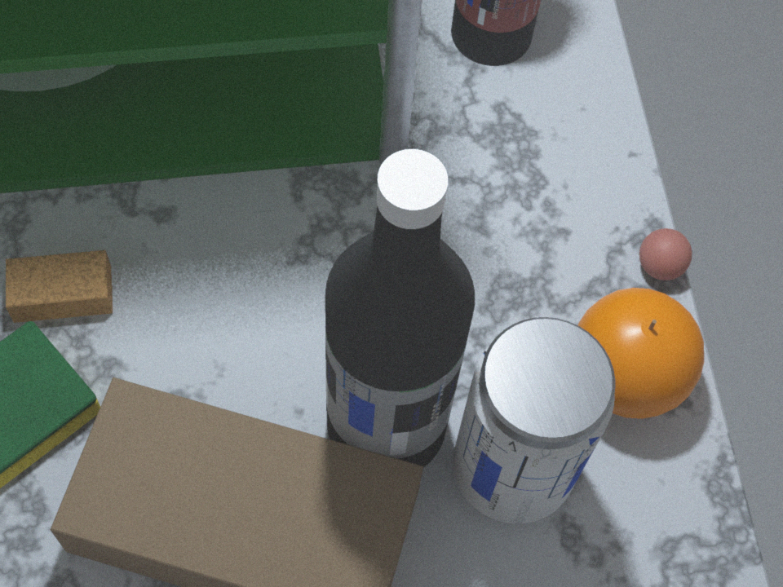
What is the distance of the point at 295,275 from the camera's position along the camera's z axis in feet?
2.860

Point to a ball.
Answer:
(665, 253)

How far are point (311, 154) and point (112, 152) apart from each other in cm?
13.6

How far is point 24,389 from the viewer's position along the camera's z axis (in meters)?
0.803

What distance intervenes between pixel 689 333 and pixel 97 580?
1.258ft

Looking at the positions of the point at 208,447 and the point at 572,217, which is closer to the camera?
the point at 208,447

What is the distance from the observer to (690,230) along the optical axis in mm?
1796

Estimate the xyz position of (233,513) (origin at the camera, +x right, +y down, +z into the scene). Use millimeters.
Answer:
(-90, 125, 748)

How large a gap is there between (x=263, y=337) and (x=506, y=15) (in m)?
0.276

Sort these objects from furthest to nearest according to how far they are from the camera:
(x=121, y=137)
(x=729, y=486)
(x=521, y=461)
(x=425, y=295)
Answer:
(x=121, y=137) > (x=729, y=486) > (x=521, y=461) > (x=425, y=295)

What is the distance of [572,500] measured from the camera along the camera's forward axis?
812 mm

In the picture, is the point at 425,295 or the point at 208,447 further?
the point at 208,447

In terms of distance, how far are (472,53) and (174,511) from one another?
0.401 m

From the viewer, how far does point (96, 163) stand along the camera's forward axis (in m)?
0.888

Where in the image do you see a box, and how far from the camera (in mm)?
[231,498], 751 mm

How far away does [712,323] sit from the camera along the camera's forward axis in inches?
68.36

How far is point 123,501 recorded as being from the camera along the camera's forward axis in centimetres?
74.8

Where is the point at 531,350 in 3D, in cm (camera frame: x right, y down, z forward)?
(7.4, 3.0, 69.1)

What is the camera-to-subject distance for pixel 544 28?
96.7cm
